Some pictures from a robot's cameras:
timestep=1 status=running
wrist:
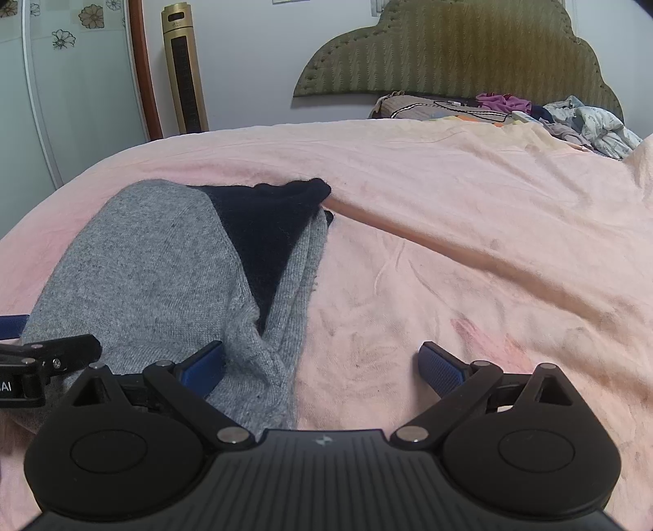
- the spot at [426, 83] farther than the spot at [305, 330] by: 1003 millimetres
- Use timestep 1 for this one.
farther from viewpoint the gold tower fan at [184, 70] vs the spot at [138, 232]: the gold tower fan at [184, 70]
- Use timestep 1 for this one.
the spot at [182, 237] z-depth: 179 millimetres
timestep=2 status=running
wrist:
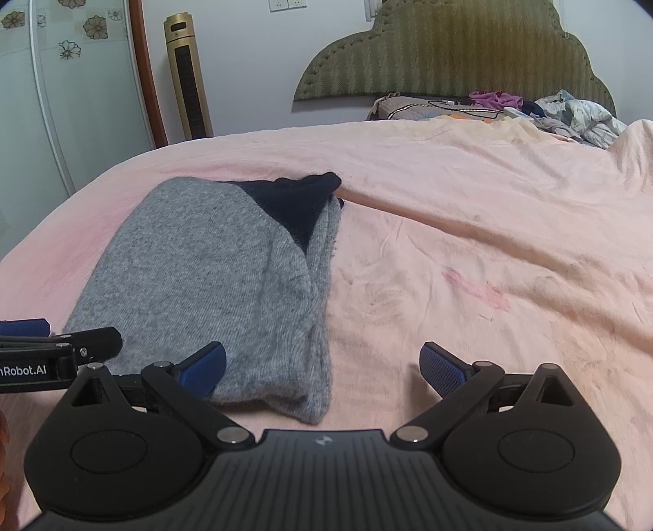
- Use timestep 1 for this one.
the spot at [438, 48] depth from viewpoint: 1046 millimetres
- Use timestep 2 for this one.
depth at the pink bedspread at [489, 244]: 235 millimetres
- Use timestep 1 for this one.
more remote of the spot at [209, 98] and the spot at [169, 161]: the spot at [209, 98]
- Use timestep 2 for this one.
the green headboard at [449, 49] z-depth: 1087 millimetres
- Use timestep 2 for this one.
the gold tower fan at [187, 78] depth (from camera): 1025 millimetres
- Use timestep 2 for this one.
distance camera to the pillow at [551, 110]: 1043 millimetres
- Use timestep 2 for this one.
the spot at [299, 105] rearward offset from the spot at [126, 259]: 1128 millimetres
